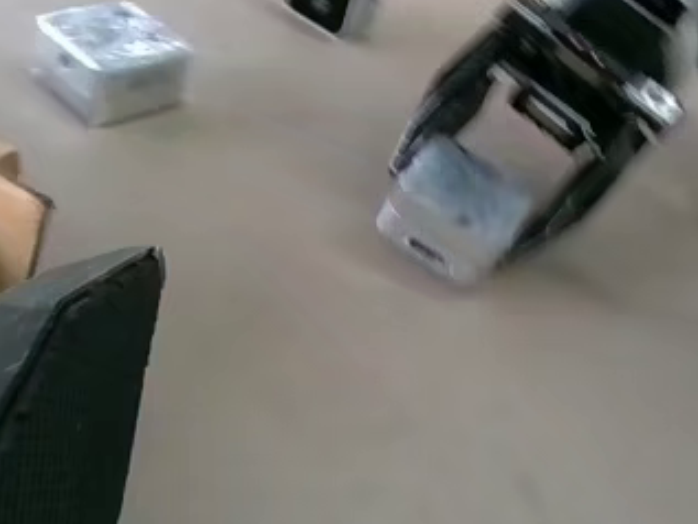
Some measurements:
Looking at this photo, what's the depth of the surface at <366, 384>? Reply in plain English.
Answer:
Looks like 23.0 cm.
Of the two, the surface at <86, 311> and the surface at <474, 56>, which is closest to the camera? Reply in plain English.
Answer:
Looks like the surface at <86, 311>.
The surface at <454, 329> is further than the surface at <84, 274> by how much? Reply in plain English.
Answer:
The gap is 17.4 cm.
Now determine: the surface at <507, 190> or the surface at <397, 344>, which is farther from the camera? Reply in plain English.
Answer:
The surface at <507, 190> is further.
